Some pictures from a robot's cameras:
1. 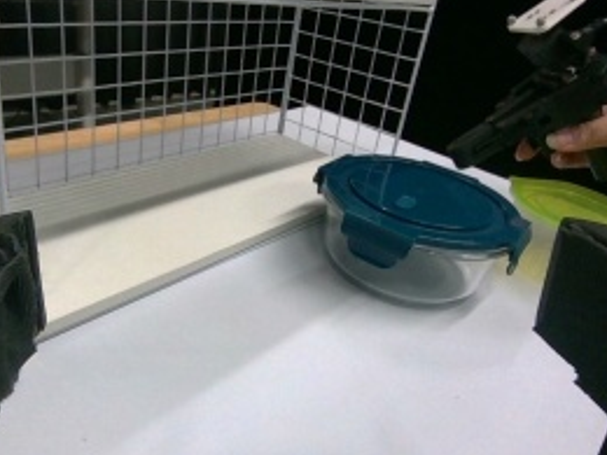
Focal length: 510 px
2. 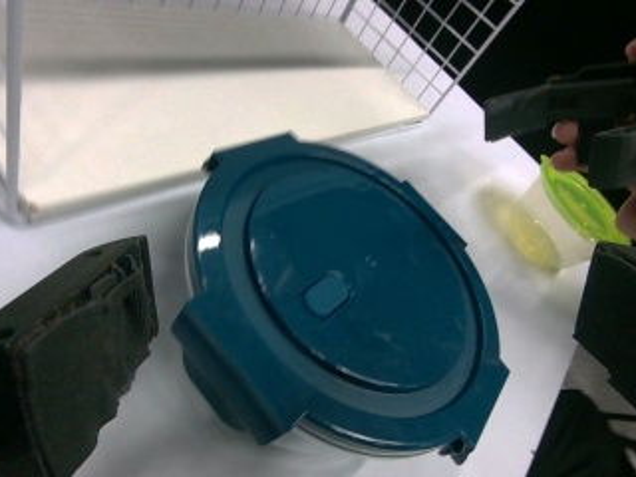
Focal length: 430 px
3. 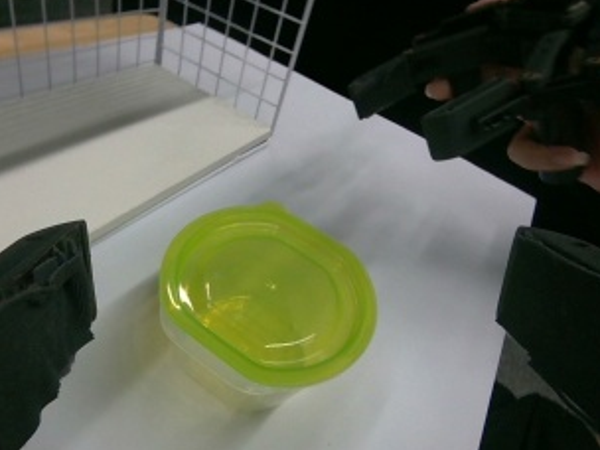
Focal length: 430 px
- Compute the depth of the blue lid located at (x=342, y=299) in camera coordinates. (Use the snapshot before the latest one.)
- Measured from the camera, the blue lid located at (x=342, y=299) is 0.160 metres away.
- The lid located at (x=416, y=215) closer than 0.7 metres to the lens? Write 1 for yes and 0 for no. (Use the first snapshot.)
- 1
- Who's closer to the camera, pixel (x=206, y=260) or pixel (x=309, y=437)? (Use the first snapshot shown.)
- Of pixel (x=206, y=260) and pixel (x=309, y=437), nearest the camera position is pixel (x=309, y=437).
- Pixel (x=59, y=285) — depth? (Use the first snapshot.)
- The camera depth at pixel (x=59, y=285) is 0.296 metres.
